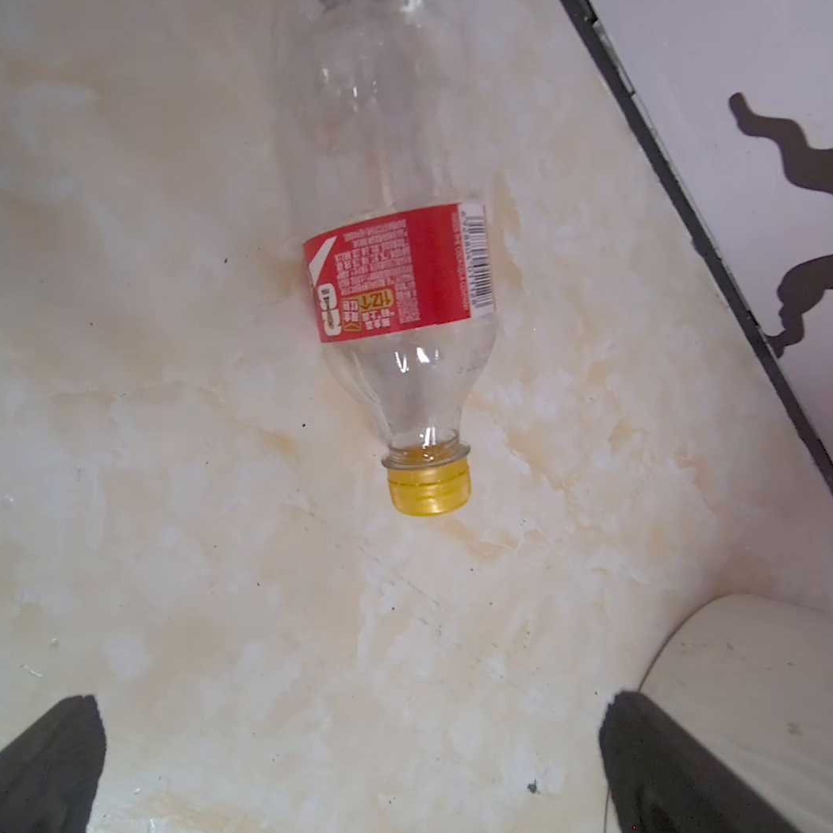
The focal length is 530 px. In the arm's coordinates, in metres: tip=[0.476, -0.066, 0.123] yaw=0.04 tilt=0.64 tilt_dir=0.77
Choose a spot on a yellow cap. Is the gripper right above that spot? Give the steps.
Yellow cap: at (431, 489)
Spot straight below the gripper: (200, 564)
Error right in the image ≈ 0.069 m
Error up in the image ≈ 0.025 m
Image right, in the arm's axes = (cos(yaw), sin(yaw)) = (cos(0.04), sin(0.04)) = (0.999, 0.040)
Image up, in the arm's axes = (-sin(yaw), cos(yaw)) = (-0.040, 0.999)
Move = error right · image right + error up · image up = 0.069 · (0.999, 0.040) + 0.025 · (-0.040, 0.999) = (0.068, 0.028) m
Target = tip + move = (0.476, -0.066) + (0.068, 0.028) = (0.544, -0.038) m
Length of the move = √(0.068² + 0.028²) = 0.074 m
Lined up (within 0.02 m)? 0.074 ≥ 0.02, so no
